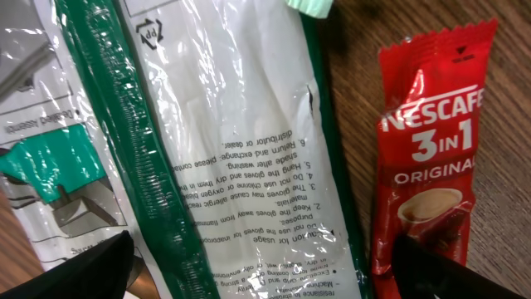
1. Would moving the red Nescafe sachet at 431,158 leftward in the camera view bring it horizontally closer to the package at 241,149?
Yes
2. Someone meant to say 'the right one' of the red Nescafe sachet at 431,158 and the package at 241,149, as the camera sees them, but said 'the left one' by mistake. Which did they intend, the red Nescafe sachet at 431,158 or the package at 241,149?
The red Nescafe sachet
